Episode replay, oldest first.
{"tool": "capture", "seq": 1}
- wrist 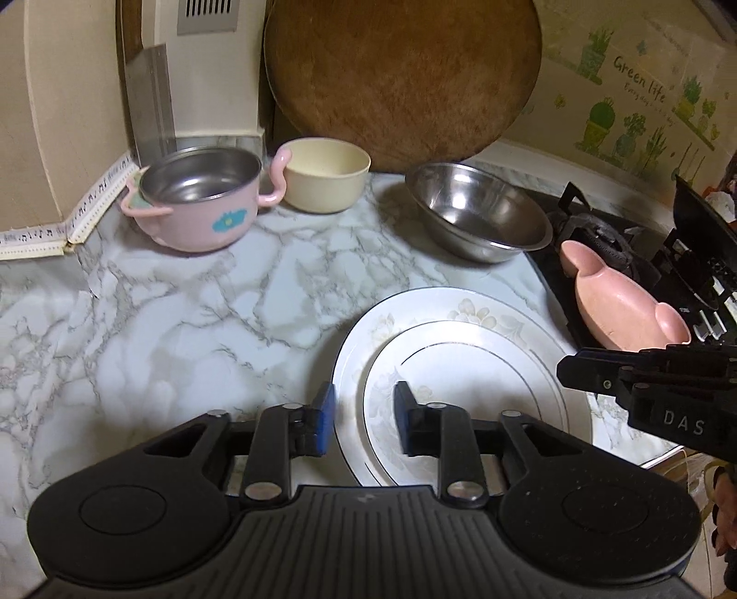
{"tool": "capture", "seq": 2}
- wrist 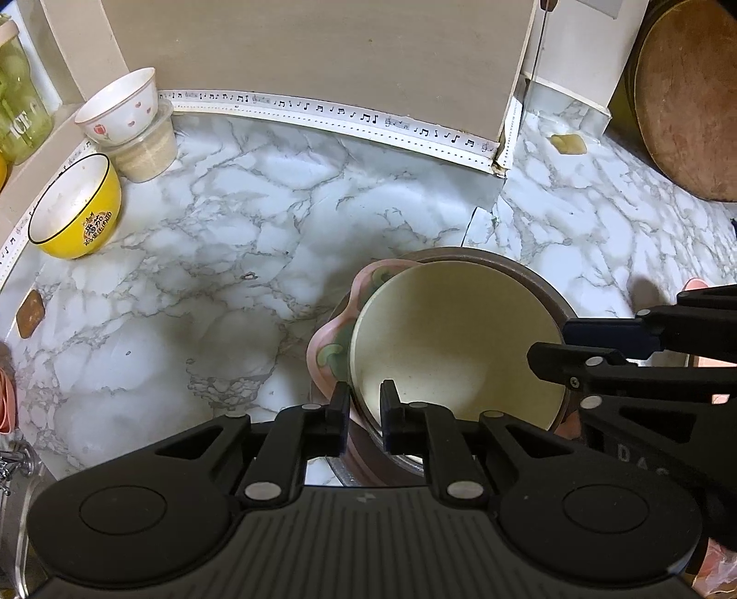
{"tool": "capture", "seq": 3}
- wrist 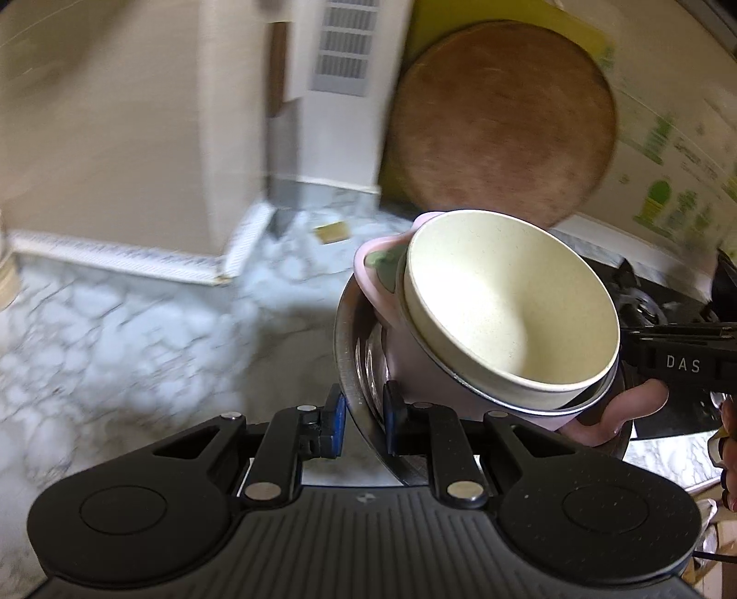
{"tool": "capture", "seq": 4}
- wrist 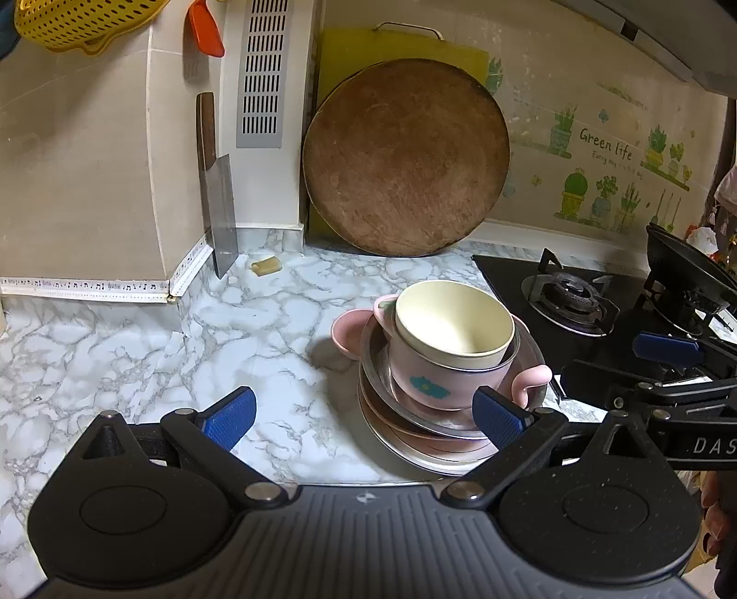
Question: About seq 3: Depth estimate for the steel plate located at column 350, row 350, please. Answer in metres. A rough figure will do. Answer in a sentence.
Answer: It's roughly 0.15 meters from the lens.

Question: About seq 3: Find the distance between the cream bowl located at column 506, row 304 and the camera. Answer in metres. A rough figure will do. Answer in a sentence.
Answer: It's 0.17 meters away.

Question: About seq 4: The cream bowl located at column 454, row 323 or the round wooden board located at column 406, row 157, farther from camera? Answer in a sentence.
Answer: The round wooden board is further.

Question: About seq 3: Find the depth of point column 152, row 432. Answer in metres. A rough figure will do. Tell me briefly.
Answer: Around 0.26 meters.

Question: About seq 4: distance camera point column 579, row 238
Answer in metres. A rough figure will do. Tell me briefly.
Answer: Roughly 0.80 meters.

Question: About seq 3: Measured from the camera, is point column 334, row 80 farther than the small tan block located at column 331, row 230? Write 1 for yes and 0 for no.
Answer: 0

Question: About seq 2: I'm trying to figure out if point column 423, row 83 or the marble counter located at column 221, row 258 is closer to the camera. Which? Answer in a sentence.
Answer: That would be point column 423, row 83.

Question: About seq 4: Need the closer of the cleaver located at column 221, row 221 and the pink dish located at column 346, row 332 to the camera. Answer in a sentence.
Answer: That's the pink dish.

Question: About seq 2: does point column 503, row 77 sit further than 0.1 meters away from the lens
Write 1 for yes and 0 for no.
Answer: 1

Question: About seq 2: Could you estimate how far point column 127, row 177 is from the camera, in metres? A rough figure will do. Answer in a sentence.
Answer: It's 0.35 meters away.

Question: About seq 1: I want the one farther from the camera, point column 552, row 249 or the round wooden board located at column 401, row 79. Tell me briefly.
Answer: Point column 552, row 249.

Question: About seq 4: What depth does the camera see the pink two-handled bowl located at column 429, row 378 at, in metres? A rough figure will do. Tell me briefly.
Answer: 0.28 meters or so.

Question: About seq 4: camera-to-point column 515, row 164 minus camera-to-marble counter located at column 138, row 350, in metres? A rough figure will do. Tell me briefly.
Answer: Around 0.32 meters deeper.

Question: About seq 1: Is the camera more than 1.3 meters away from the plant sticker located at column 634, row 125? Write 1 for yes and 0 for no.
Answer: 0

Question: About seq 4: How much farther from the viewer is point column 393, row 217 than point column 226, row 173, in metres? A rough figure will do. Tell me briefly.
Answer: By about 0.10 meters.

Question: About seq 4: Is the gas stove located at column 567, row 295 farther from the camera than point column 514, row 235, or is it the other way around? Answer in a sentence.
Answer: Point column 514, row 235 is further away.

